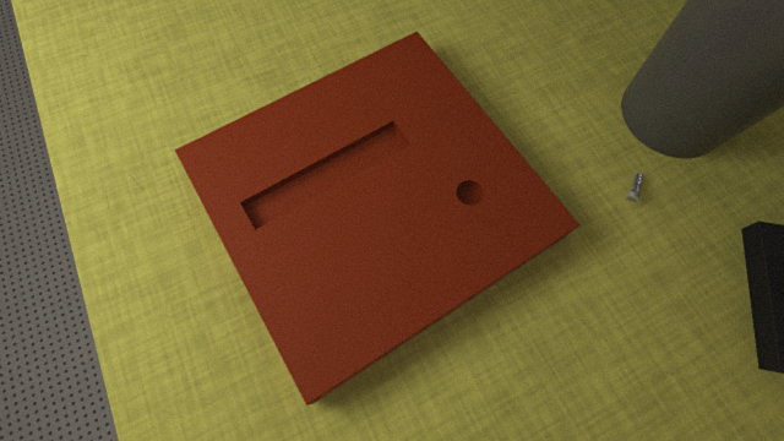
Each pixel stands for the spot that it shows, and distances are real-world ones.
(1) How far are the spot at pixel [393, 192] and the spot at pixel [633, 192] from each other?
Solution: ~6.8 in.
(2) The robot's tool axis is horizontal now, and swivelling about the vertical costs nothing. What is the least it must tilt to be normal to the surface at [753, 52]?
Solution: ~2°.
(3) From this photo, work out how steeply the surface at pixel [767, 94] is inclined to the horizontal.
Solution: ~87°.
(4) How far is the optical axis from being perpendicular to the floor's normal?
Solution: ~69°.
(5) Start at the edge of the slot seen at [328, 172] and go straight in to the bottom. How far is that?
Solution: ~0.3 in.
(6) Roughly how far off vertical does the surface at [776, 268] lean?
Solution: ~90°.
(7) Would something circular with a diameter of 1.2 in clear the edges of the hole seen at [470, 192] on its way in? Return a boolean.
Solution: False
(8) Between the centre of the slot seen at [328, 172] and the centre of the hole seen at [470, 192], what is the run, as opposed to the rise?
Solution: ~3.8 in.
